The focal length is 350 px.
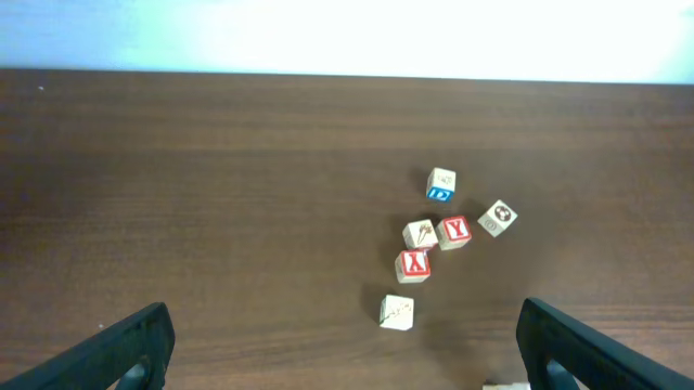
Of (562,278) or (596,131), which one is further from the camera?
(596,131)

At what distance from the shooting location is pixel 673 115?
2.070ft

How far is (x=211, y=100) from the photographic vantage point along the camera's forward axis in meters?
0.528

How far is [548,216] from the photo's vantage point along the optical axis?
19.45 inches

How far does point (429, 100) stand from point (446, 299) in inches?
12.76

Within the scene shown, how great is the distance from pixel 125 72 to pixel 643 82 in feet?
3.000

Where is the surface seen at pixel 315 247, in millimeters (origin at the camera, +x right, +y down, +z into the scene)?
(-42, 64, 433)

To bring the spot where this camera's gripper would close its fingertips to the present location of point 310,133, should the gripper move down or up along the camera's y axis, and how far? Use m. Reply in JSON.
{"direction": "up", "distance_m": 0.125}

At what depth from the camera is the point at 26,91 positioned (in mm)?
499

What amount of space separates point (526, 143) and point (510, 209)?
0.534 feet

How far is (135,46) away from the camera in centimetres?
51.2

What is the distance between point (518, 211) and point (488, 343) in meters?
0.191

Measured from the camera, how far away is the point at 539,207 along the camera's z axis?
0.500 metres

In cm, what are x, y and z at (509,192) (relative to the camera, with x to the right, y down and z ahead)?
(23.1, -0.5, 50.6)

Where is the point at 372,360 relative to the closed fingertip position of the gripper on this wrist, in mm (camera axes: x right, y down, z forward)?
(26, 144, 282)

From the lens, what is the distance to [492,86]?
613mm

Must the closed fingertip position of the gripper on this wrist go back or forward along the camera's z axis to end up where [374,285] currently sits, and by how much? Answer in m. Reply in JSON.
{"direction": "forward", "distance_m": 0.323}

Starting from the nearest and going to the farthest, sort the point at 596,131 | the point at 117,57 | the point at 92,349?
the point at 92,349 < the point at 117,57 < the point at 596,131

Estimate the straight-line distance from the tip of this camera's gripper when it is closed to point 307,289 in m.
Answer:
0.324

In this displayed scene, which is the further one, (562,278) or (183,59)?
(183,59)

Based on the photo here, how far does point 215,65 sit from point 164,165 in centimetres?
19.0

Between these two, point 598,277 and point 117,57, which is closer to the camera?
point 598,277

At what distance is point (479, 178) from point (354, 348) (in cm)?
29.7

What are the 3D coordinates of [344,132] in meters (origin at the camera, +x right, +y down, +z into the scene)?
(-0.007, -0.094, 0.526)

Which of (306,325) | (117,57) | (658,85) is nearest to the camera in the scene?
(306,325)

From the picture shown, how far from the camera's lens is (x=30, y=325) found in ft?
1.174

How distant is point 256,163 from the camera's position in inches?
19.02
